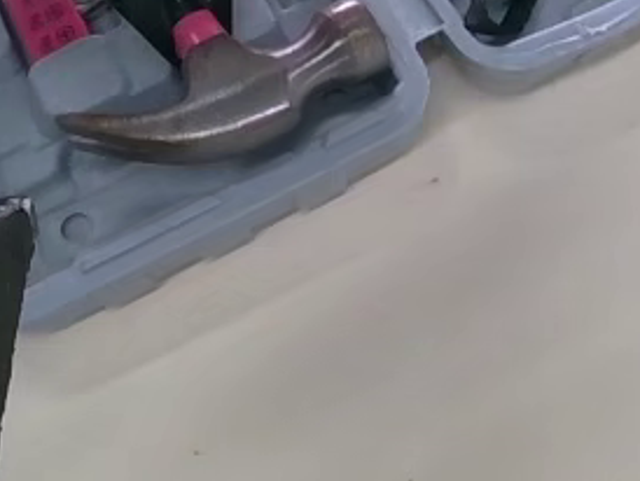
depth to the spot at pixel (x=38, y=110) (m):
0.23
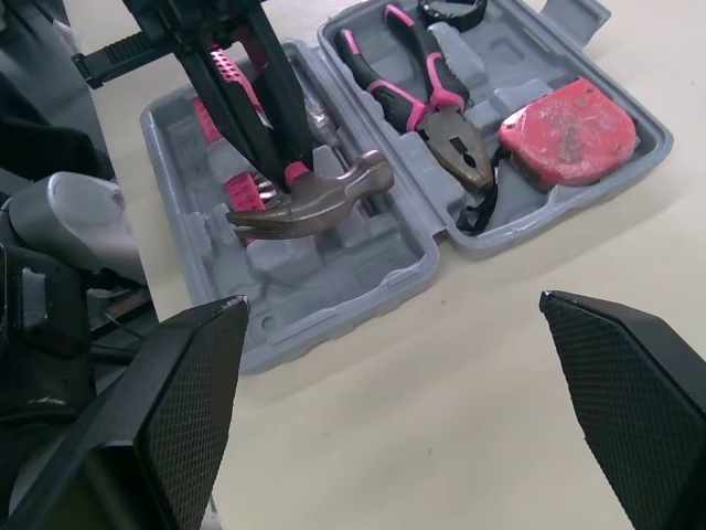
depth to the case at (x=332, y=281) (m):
0.22
